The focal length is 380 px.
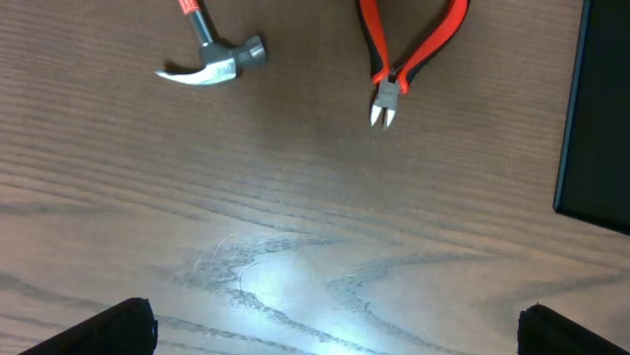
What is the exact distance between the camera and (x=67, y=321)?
0.257 m

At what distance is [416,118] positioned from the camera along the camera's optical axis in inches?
9.71

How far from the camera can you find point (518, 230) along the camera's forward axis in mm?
252

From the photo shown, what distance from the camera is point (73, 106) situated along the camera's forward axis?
0.807 ft

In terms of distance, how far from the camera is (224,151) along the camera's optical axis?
9.78 inches

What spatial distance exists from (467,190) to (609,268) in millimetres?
123

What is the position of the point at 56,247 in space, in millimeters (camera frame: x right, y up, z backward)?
(-168, -46, -253)

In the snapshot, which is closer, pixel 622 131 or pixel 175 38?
pixel 622 131

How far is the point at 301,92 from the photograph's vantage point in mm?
245

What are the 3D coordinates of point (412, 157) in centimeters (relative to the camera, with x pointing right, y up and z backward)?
(6.6, 1.3, -24.9)

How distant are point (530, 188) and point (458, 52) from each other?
0.346 feet

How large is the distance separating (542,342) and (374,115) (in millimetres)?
181

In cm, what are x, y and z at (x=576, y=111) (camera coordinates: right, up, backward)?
(17.5, 4.4, -24.1)

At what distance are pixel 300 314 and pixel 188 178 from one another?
119 mm

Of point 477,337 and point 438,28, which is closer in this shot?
point 438,28

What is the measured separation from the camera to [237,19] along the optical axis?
242 millimetres

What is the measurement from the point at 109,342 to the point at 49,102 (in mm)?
222

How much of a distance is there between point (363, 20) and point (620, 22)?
0.155 meters

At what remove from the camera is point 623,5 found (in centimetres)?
21.4

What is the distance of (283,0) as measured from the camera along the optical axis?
0.790ft

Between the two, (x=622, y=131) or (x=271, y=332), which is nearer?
(x=622, y=131)
